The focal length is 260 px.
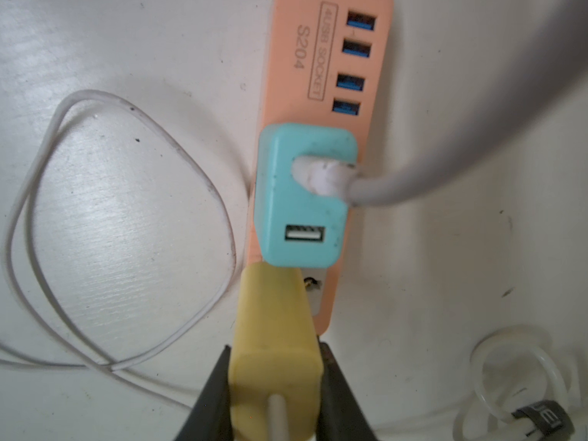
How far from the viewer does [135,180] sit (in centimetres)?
13.0

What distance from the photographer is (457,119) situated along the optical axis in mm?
161

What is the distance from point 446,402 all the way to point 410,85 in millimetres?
235

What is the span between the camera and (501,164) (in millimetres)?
178

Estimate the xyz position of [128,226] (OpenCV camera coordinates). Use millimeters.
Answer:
(-93, 3, 136)

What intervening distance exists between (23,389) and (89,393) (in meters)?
0.038

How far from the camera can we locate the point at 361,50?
0.357ft

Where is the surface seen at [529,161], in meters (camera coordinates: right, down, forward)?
(0.151, -0.036, 0.182)

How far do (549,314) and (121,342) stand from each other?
0.317 meters

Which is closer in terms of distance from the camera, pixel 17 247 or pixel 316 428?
pixel 316 428

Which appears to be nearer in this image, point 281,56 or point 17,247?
point 281,56

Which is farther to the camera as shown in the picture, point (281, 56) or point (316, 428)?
point (281, 56)

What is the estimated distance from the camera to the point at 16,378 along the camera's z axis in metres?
0.146

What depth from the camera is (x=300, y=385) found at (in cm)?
7.4

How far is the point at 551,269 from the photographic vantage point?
0.213 metres

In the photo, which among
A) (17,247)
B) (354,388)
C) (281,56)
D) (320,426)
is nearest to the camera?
(320,426)

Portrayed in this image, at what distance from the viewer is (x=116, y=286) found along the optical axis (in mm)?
144

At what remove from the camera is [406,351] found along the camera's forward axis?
206 mm

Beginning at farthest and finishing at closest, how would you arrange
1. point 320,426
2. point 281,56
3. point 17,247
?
point 17,247, point 281,56, point 320,426

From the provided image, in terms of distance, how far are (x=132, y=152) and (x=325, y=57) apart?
0.337ft

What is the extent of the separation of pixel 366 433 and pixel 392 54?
156mm

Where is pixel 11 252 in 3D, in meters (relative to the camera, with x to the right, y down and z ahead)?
(-0.152, 0.016, 0.126)

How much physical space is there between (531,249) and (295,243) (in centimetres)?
20.5
